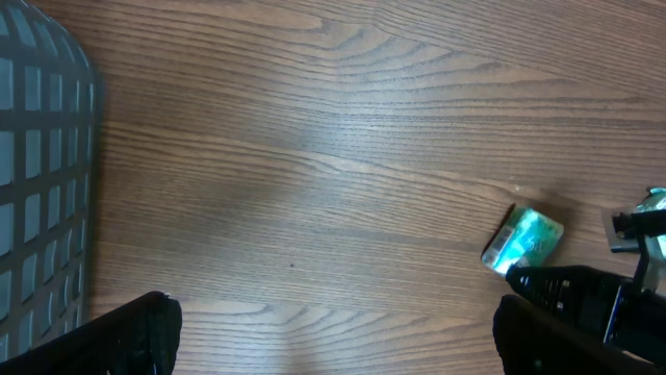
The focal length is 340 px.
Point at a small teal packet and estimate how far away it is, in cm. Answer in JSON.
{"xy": [523, 243], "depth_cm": 35.7}
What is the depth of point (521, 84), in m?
0.35
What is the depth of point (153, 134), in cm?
30.3
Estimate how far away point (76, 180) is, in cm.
25.6
